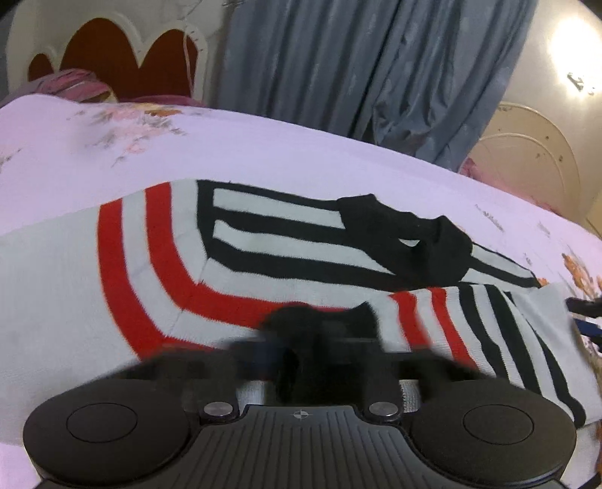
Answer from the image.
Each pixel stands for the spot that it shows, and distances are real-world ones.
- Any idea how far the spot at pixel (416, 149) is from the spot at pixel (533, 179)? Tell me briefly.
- roughly 108.0 cm
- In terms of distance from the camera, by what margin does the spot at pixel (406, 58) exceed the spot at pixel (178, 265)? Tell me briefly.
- Roughly 88.1 cm.
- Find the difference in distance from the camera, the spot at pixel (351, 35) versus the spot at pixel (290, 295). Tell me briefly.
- By about 83.4 cm.
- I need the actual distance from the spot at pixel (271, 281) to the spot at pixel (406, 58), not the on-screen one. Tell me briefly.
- Approximately 142.5 cm.
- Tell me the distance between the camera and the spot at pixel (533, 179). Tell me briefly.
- Approximately 146.8 cm.
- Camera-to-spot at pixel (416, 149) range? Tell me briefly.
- That's 133.7 cm.
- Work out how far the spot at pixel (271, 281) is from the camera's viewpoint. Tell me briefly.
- It's roughly 18.0 cm from the lens.
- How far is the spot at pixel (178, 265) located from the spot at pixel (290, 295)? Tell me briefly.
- Around 7.4 cm, point to point.
